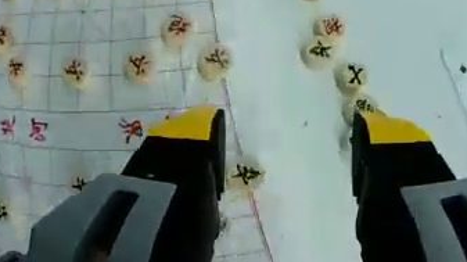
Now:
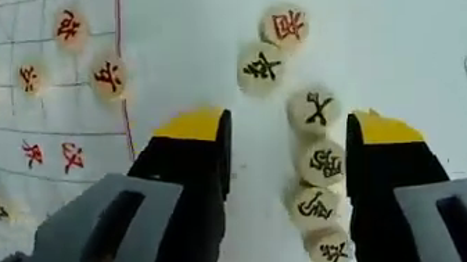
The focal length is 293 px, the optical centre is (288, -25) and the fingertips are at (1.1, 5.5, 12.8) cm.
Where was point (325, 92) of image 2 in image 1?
[359, 65]
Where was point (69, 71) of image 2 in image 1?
[177, 59]
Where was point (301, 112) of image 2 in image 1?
[345, 76]
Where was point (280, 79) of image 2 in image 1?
[332, 57]
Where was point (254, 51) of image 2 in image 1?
[313, 41]
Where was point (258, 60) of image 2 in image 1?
[317, 45]
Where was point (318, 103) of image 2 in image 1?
[355, 71]
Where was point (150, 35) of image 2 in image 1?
[240, 33]
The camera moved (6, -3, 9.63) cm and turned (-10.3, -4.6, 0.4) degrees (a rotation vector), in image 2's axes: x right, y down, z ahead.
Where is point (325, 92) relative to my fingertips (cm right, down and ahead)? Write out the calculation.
In image 1: (359, 65)
Lens distortion: small
With the camera's turn undone = (359, 65) rotated by (10.3, 4.6, -0.4) degrees = (382, 11)
Disparity in y = 11 − 92 = -81 px
Pixels from centre = 11 − (-25) = 36 px
Depth = (focal length × move down − pixels from centre × move ahead) ÷ disparity = (293 × (-3) − 36 × 9.63) ÷ (-81) = (-879 − 346.68) ÷ (-81) = -1225.68 ÷ (-81) = 15.1 cm
Right of the camera ≈ 2.1 cm
Down from the camera ≈ 6.5 cm
Offset = (right, down, depth) − fingertips = (2.1, 6.5, 15.1) − (1.1, 5.5, 12.8) = (1.0, 1.0, 2.3) cm
Is that point where the fingertips would close? no
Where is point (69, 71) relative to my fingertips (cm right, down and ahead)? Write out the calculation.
In image 1: (177, 59)
Lens distortion: too large to triangulate
Depth by eye ≈ 13.4 cm
Right of the camera ≈ -13.3 cm
Down from the camera ≈ 5.8 cm
Offset = (right, down, depth) − fingertips = (-13.3, 5.8, 13.4) − (1.1, 5.5, 12.8) = (-14.4, 0.3, 0.6) cm
Is that point where the fingertips would close? no
